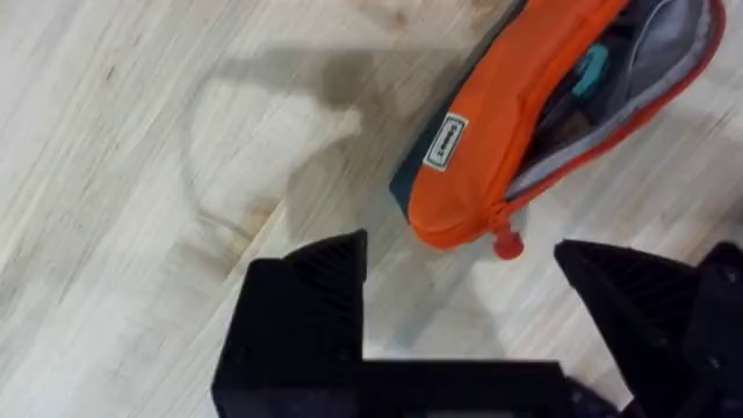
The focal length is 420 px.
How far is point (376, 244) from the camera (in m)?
0.335
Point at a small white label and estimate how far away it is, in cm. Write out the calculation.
Pixel: (442, 141)
Edges: (431, 168), (458, 115)
Size in the image = √((458 - 431)² + (168 - 115)²) = 59 px
Actual size ≈ 3.8 cm
Distance = focal length × actual size / size in the image = 420 × 3.8 / 59 = 27.1 cm
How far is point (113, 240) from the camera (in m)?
0.321
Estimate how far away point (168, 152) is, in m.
0.310
